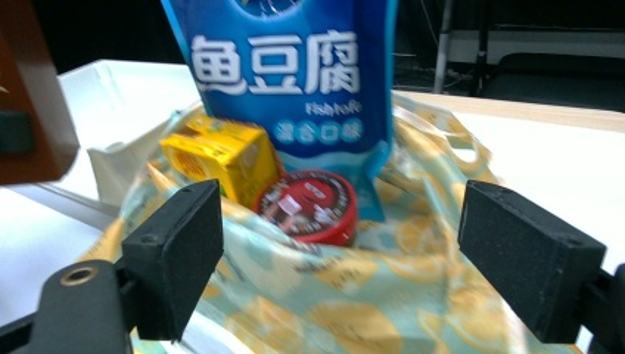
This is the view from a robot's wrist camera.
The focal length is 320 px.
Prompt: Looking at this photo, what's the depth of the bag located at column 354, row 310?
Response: About 15.5cm.

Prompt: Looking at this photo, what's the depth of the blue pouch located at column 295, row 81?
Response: About 20.8cm.

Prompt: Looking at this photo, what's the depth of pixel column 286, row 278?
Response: About 16.0cm.

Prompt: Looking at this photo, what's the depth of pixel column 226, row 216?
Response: About 18.6cm.

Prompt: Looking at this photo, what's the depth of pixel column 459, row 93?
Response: About 174.7cm.

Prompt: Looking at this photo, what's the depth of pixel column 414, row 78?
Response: About 200.5cm.

